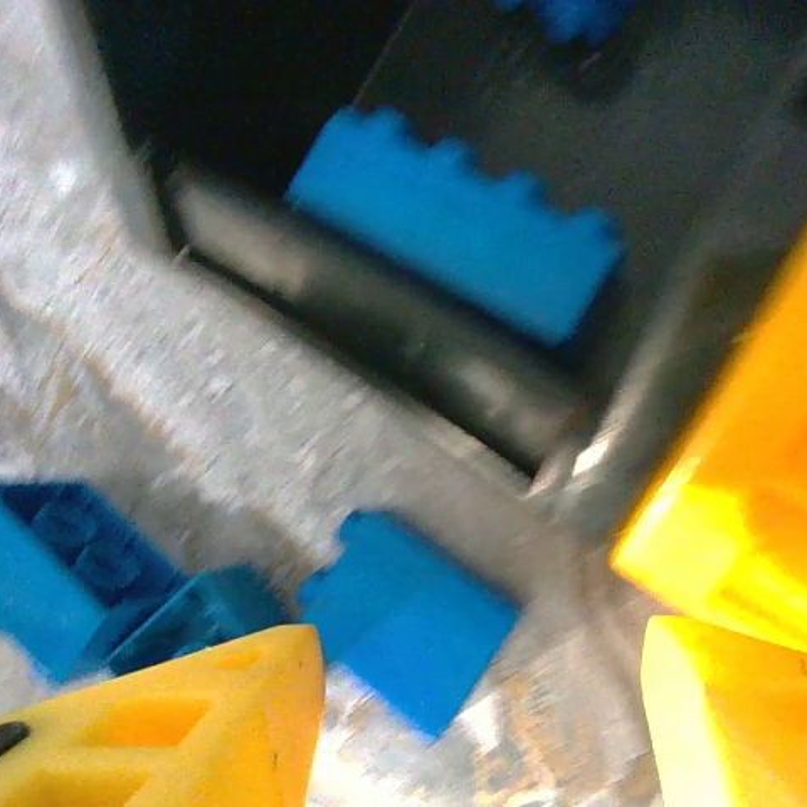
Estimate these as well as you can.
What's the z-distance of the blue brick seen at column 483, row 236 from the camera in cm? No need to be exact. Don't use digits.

twelve centimetres

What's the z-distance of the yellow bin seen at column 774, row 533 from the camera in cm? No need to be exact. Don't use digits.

nine centimetres

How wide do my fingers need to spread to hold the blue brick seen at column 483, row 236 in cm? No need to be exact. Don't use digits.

two centimetres

